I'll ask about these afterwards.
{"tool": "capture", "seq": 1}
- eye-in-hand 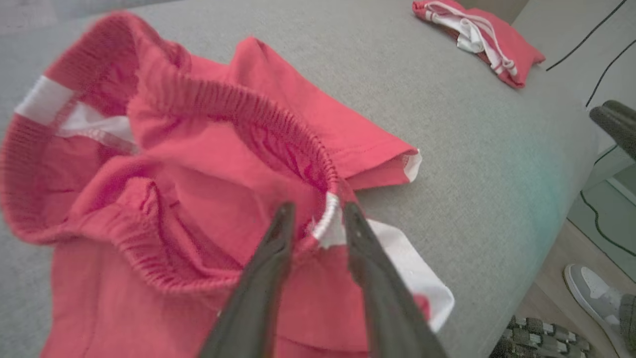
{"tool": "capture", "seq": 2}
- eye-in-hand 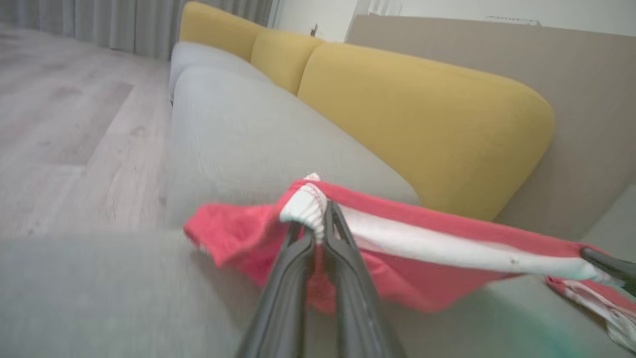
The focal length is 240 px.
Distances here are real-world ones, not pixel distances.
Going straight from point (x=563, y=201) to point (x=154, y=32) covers 364 cm.
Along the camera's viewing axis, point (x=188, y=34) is 210 cm out.
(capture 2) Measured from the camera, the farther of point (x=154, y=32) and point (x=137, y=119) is point (x=154, y=32).
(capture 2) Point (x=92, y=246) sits 18 cm from the camera.
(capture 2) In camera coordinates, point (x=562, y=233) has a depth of 66 cm.
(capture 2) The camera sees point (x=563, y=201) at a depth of 66 cm.
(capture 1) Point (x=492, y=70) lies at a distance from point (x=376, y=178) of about 30 cm.
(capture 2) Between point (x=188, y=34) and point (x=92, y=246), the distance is 259 cm.
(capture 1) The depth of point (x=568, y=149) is 29 cm.
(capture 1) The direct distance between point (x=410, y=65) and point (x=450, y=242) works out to 21 cm.
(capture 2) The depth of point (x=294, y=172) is 45 cm.
